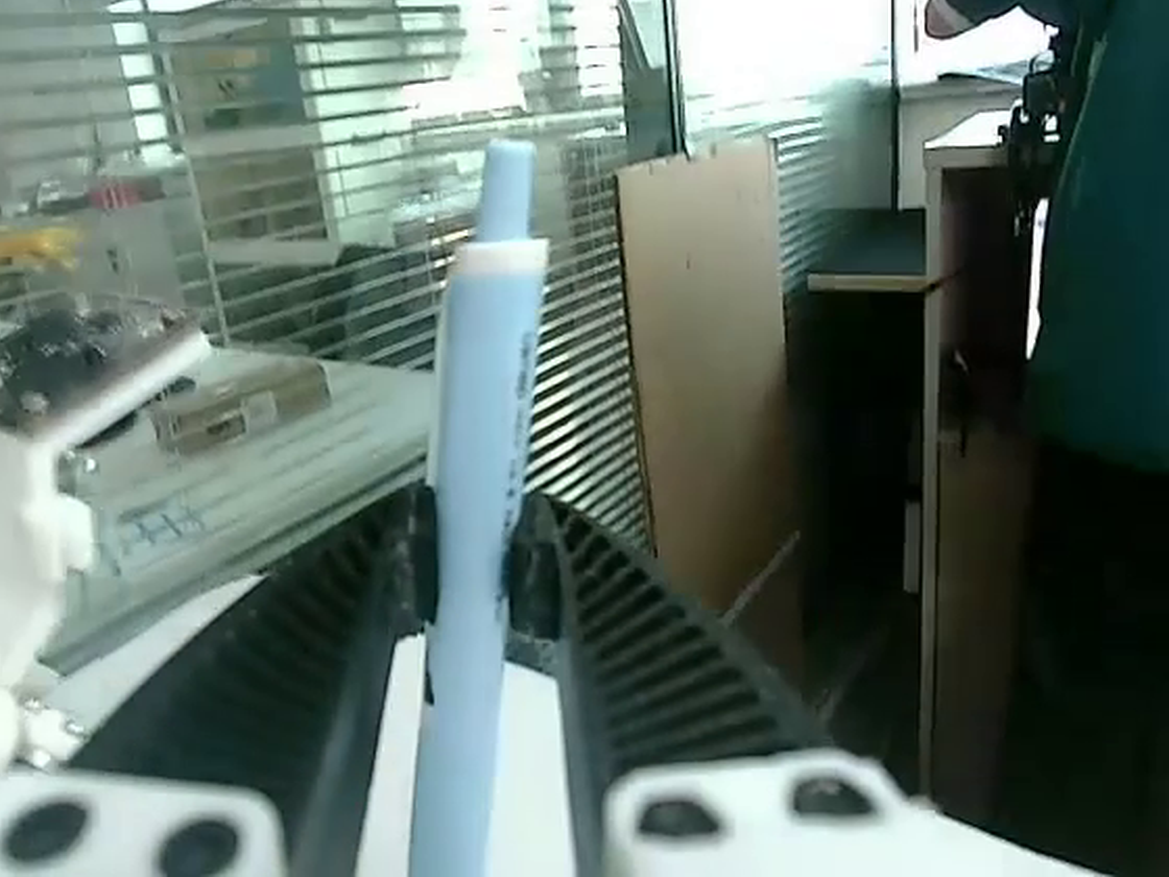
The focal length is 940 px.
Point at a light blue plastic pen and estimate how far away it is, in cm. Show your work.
Pixel: (466, 495)
Opposite edges: (437, 506), (518, 514)
Apparent span = sqrt((518 - 437)^2 + (514 - 506)^2) = 81 px
Actual span ≈ 1.1 cm
Depth = focal length * actual span / apparent span = 940 * 1.1 / 81 = 12.8 cm
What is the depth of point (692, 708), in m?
0.090
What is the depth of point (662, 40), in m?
1.195
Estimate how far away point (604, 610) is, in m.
0.105
